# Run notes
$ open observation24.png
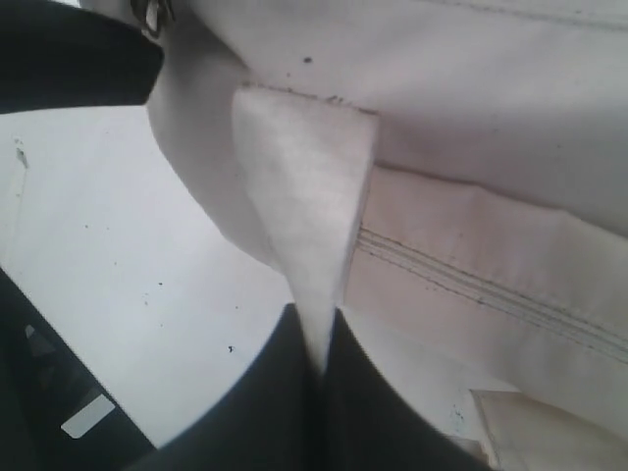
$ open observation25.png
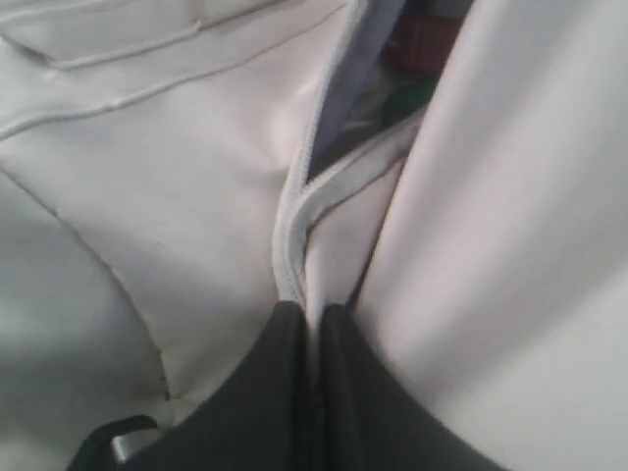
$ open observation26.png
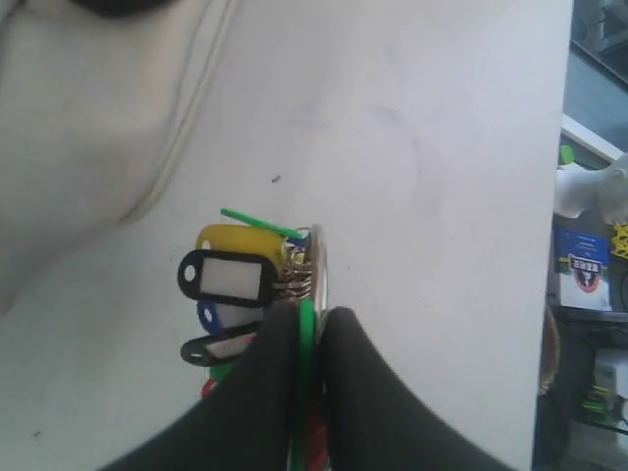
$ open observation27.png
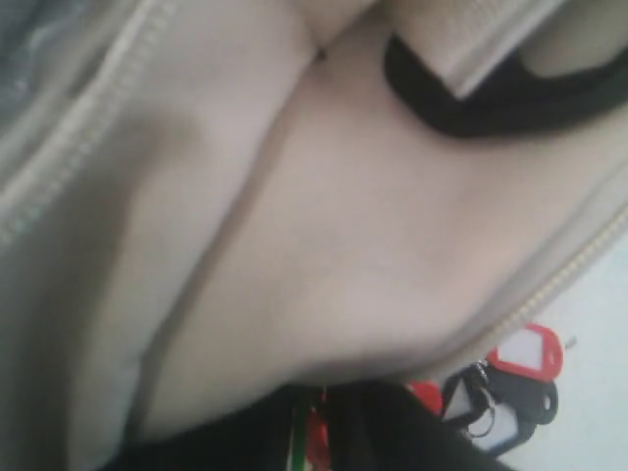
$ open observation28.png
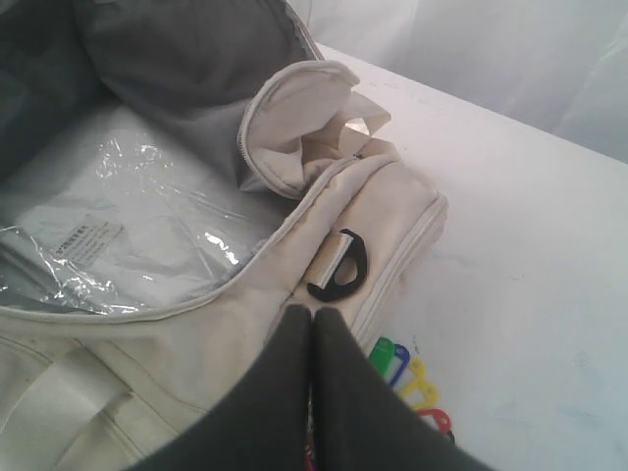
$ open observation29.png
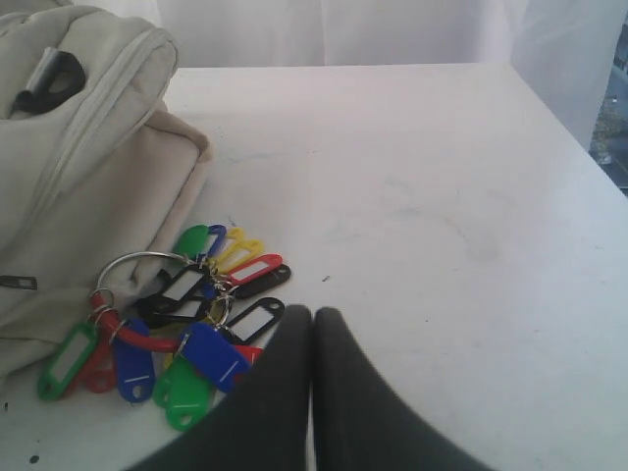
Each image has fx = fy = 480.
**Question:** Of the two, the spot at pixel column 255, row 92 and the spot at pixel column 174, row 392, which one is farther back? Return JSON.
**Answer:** {"answer": "spot at pixel column 255, row 92"}

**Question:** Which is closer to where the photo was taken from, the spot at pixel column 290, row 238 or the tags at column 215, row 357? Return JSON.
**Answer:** {"answer": "tags at column 215, row 357"}

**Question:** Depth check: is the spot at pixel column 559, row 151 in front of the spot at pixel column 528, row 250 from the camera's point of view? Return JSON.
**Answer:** {"answer": false}

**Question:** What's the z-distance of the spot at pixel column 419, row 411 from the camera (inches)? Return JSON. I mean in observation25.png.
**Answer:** {"answer_in": 3.0}

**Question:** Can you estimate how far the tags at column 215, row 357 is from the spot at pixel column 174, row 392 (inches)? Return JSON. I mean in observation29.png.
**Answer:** {"answer_in": 1.2}

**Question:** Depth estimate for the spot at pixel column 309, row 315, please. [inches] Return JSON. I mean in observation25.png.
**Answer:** {"answer_in": 4.7}

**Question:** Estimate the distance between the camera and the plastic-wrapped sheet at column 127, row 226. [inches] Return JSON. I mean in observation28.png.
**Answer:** {"answer_in": 15.2}

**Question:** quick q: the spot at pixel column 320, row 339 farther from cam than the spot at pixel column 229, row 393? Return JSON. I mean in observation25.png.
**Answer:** {"answer": true}

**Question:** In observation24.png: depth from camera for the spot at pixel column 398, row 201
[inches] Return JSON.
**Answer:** {"answer_in": 8.7}

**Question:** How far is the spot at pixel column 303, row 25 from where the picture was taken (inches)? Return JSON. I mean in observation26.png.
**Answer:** {"answer_in": 13.2}

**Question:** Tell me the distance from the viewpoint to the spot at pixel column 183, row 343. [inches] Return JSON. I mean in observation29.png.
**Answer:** {"answer_in": 10.9}

